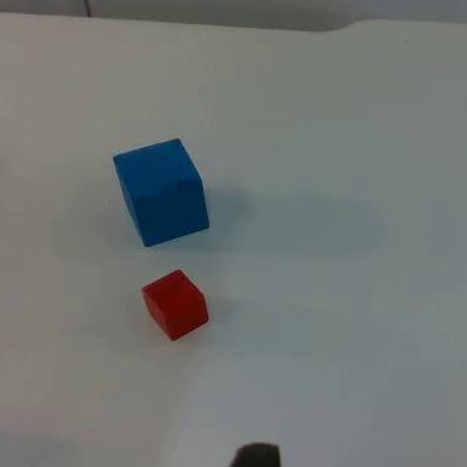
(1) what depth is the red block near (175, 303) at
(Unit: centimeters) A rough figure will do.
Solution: Around 46 centimeters
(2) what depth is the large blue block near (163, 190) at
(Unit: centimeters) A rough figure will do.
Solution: Around 49 centimeters
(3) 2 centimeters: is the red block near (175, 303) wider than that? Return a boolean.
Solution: True
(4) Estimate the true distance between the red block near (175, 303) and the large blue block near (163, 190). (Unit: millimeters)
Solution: Around 84 millimeters
